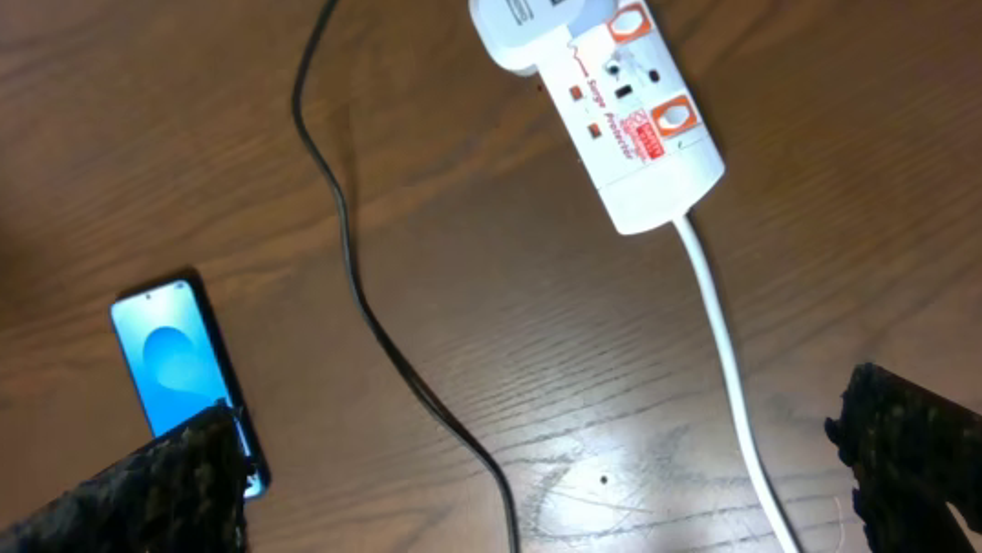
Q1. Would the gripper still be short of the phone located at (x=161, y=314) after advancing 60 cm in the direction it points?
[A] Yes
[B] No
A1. [B] No

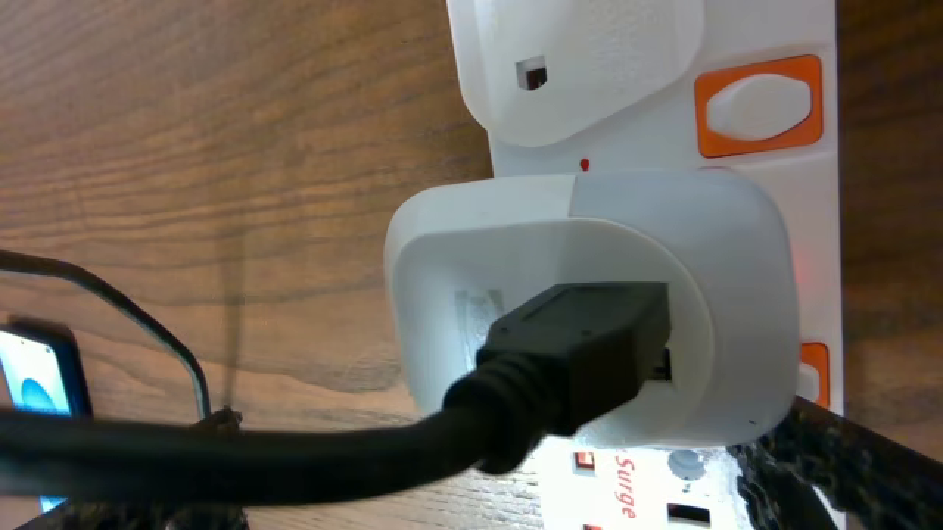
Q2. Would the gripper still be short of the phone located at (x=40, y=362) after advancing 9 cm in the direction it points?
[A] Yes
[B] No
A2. [A] Yes

